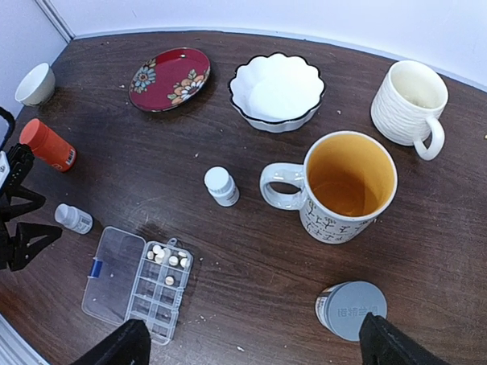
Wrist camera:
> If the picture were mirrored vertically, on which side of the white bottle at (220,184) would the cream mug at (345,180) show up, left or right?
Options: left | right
right
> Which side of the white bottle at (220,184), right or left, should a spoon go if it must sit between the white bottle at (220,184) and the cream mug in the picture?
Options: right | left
right
